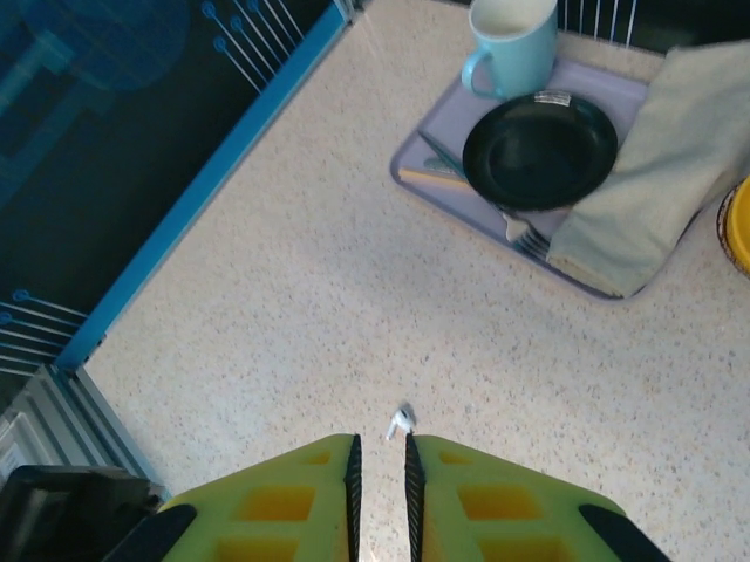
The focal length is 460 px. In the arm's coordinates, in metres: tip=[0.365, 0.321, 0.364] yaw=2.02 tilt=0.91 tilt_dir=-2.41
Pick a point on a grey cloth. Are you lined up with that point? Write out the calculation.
Grey cloth: pixel (686, 146)
Spot straight below the gripper: (520, 474)
Gap right in the picture ~ 0.176 m
Gap up in the picture ~ 0.263 m
Picture right, in the arm's axes = (cos(yaw), sin(yaw)) = (cos(2.02), sin(2.02)) = (-0.434, 0.901)
Picture up, in the arm's axes = (-sin(yaw), cos(yaw)) = (-0.901, -0.434)
Move = gap right * picture right + gap up * picture up = 0.176 * (-0.434, 0.901) + 0.263 * (-0.901, -0.434) = (-0.313, 0.044) m
New position = tip + move = (0.365, 0.321) + (-0.313, 0.044) = (0.052, 0.365) m
Distance to move = sqrt((-0.313)**2 + 0.044**2) = 0.316 m
Lined up (within 0.02 m)? 0.316 >= 0.02, so no
